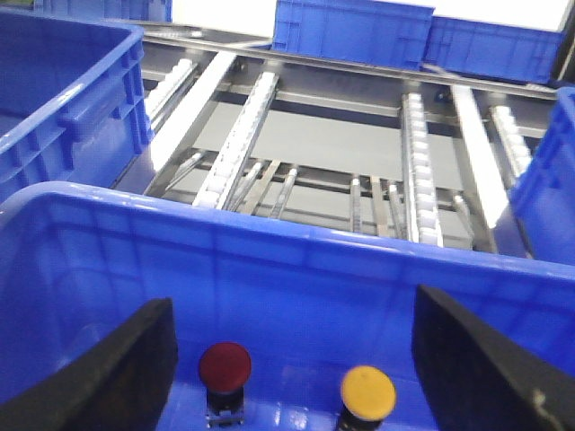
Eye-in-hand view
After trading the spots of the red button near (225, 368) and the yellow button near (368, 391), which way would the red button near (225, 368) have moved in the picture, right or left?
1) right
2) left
1
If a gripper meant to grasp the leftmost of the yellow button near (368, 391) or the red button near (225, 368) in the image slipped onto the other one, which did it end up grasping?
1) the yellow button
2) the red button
1
